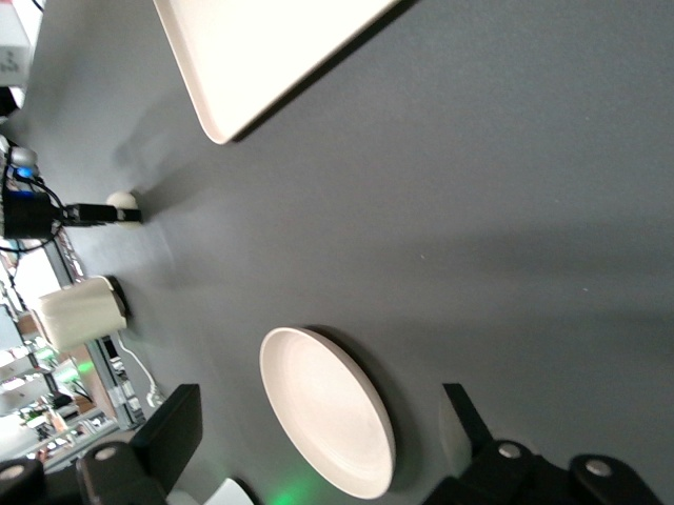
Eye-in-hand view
Question: Relative to the camera, is the spot at pixel (304, 254) nearer than the spot at pixel (396, 179)?
[A] No [B] Yes
Answer: A

Question: Which is further off, the spot at pixel (552, 476) or the spot at pixel (639, 446)?
[A] the spot at pixel (552, 476) [B] the spot at pixel (639, 446)
Answer: B

Question: Estimate depth: the spot at pixel (378, 188).
[A] 30.7 centimetres [B] 47.7 centimetres [C] 74.0 centimetres
Answer: A

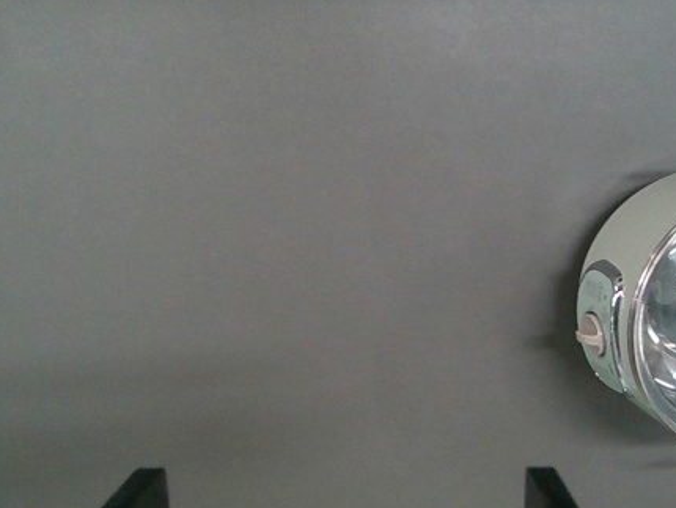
Question: Estimate depth: the spot at pixel (250, 445).
[A] 64.9 centimetres [B] 32.2 centimetres
Answer: A

